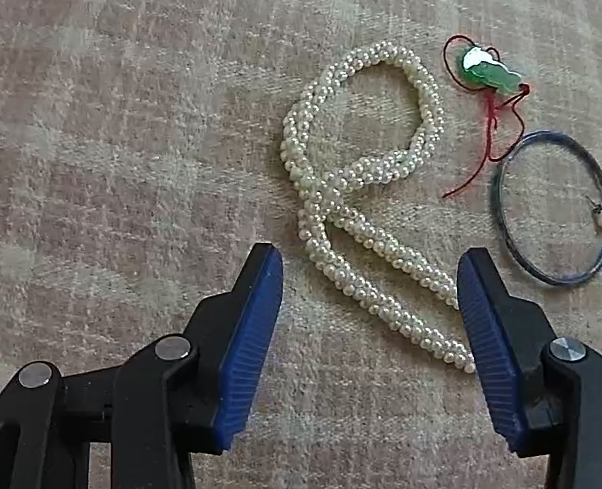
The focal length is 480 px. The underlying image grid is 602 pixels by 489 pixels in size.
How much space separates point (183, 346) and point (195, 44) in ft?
0.378

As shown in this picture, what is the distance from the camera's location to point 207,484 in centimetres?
14.2

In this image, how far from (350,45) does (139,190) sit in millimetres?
98

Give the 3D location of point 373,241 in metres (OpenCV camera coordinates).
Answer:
(0.025, -0.001, 0.163)

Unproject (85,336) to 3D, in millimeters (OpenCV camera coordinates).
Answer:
(-68, 32, 139)

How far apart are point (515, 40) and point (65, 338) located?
0.227 metres

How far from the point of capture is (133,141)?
0.488 feet

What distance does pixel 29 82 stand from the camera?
14.0cm

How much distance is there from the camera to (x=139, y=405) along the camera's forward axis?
75 mm

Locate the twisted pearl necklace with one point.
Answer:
[355,144]

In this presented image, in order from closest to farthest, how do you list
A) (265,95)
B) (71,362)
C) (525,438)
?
1. (525,438)
2. (71,362)
3. (265,95)

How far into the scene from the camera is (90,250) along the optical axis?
0.142 meters

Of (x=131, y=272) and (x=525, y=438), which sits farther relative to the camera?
(x=131, y=272)

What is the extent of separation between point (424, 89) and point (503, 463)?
0.156 meters

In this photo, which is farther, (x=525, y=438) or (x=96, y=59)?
(x=96, y=59)

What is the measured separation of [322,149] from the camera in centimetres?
16.5

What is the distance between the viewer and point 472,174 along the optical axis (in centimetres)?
17.7

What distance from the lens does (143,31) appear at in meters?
0.153
